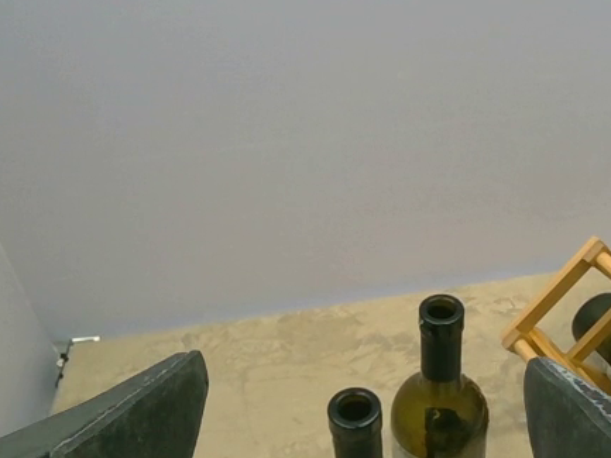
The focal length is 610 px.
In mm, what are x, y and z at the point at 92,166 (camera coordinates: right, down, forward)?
(-234, -68, 727)

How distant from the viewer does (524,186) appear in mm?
769

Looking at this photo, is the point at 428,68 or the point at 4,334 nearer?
the point at 428,68

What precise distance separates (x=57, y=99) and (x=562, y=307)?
0.650 meters

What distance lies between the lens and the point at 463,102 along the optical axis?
704mm

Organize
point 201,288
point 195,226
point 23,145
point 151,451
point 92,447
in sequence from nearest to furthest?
point 92,447 < point 151,451 < point 23,145 < point 195,226 < point 201,288

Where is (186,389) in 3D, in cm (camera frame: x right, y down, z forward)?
(-2.5, 3.5, 13.6)

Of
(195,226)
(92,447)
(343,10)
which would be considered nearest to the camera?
(92,447)

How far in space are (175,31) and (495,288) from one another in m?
0.514

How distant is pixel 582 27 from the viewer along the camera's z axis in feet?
2.178

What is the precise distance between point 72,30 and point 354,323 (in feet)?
1.508

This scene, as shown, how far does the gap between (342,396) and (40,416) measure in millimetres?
588

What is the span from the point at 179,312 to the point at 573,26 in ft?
1.990

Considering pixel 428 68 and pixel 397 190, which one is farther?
pixel 397 190

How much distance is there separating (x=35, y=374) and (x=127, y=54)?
1.355 feet

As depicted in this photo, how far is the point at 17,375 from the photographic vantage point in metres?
0.758

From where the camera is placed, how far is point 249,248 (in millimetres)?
797

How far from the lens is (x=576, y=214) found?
0.798m

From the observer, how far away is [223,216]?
30.28 inches

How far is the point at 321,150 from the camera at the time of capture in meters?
0.728

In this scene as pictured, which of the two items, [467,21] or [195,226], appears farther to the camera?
[195,226]

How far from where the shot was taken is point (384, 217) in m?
0.782

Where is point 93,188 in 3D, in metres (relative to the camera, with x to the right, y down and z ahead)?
(-0.238, -0.045, 0.741)
